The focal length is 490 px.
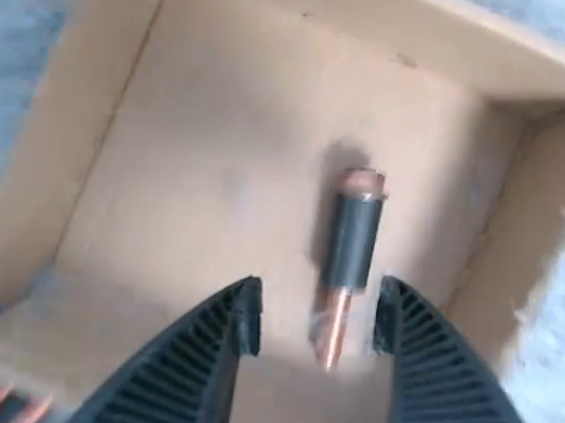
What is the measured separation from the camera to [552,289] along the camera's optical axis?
19.0 centimetres

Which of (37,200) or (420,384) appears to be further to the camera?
(37,200)

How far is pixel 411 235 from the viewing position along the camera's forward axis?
7.44 inches

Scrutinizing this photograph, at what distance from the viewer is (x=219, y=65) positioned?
18.5 centimetres

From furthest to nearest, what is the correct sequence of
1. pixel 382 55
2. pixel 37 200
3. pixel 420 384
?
1. pixel 382 55
2. pixel 37 200
3. pixel 420 384

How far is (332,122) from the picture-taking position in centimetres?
18.6

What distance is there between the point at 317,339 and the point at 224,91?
10.4 centimetres

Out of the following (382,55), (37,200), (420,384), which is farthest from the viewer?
(382,55)

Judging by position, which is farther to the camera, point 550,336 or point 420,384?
point 550,336

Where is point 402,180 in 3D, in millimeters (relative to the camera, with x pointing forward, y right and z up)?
(187, 47, 12)

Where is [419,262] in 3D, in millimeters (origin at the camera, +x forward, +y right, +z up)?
(190, 54, -20)

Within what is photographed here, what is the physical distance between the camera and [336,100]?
0.609 ft

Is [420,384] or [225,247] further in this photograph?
[225,247]

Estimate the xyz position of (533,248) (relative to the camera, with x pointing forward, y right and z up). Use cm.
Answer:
(15.1, 7.9, -1.2)

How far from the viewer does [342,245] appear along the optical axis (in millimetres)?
178

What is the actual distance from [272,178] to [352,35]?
0.204ft

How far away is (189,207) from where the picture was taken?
0.19 m

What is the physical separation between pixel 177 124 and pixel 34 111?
5.7 cm

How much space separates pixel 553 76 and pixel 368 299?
0.333ft

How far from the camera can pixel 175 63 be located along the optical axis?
186 millimetres

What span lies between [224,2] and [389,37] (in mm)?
64

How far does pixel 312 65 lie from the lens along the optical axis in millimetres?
185

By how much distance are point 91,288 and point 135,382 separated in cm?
12.1
